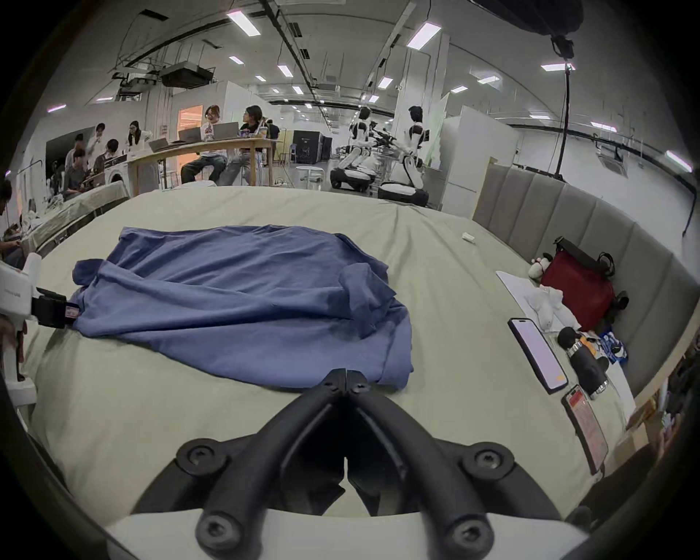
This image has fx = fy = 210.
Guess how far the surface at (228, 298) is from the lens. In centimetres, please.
23.9 centimetres
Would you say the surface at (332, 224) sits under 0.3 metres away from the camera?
no
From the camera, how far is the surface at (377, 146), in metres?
2.913 metres
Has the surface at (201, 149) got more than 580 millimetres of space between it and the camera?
yes
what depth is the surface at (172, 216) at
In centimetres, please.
48.1 centimetres
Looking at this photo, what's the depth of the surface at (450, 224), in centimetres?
76.6 centimetres
